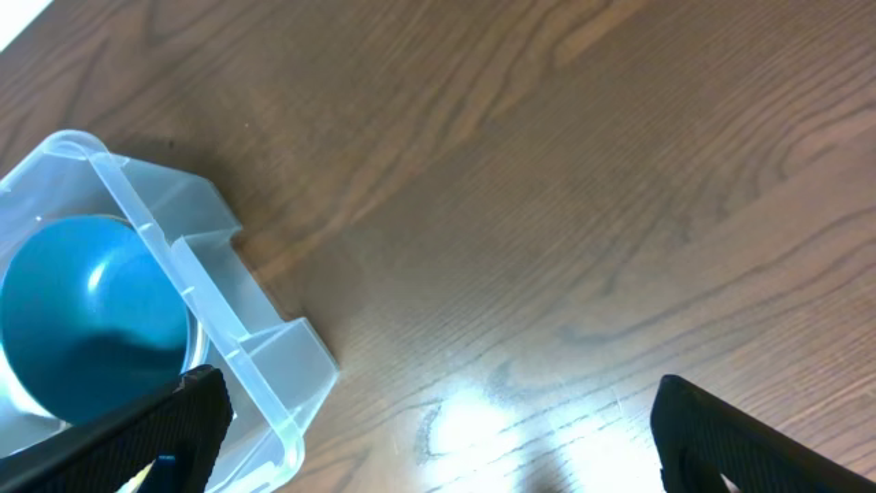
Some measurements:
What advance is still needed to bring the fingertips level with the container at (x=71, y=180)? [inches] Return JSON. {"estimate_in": 9.4}
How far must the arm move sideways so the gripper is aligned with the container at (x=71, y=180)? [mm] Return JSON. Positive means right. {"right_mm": -267}
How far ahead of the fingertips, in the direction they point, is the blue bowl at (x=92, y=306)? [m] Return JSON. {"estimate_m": 0.270}
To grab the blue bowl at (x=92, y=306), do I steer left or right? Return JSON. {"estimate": "left"}
